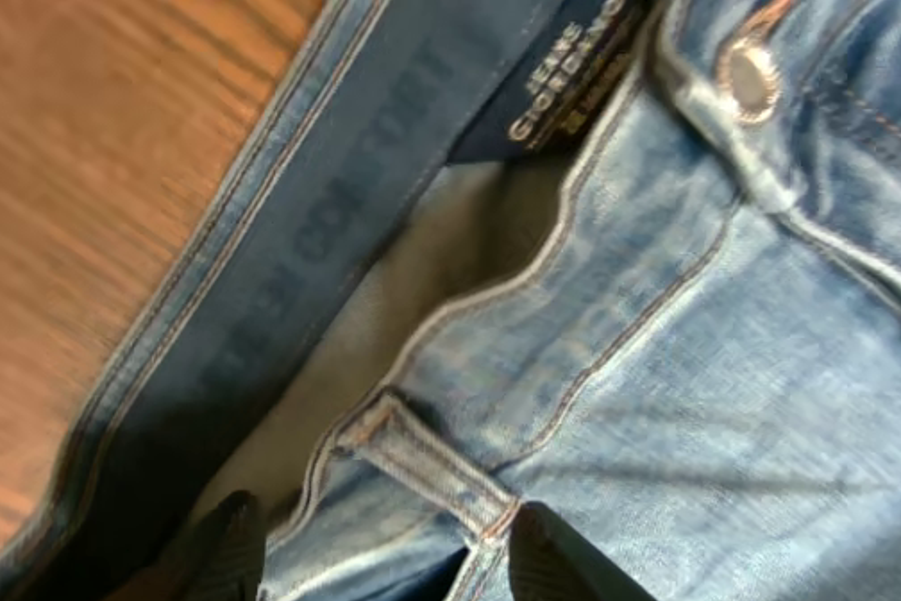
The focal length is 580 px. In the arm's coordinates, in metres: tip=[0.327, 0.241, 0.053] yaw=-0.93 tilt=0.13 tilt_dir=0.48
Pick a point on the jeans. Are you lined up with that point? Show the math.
Jeans: at (685, 380)
Spot straight below the gripper: (383, 404)
Offset right in the picture: about 0.080 m
Offset up in the picture: about -0.001 m
Picture right, in the arm's axes = (cos(yaw), sin(yaw)) = (cos(-0.93), sin(-0.93)) = (0.598, -0.802)
Picture up, in the arm's axes = (-sin(yaw), cos(yaw)) = (0.802, 0.598)
Move = offset right * picture right + offset up * picture up = 0.080 * (0.598, -0.802) + (-0.001) * (0.802, 0.598) = (0.047, -0.065) m
Target = tip + move = (0.327, 0.241) + (0.047, -0.065) = (0.374, 0.176) m
Distance to move = sqrt(0.047^2 + (-0.065)^2) = 0.080 m
Lined up (within 0.02 m)? 0.080 >= 0.02, so no
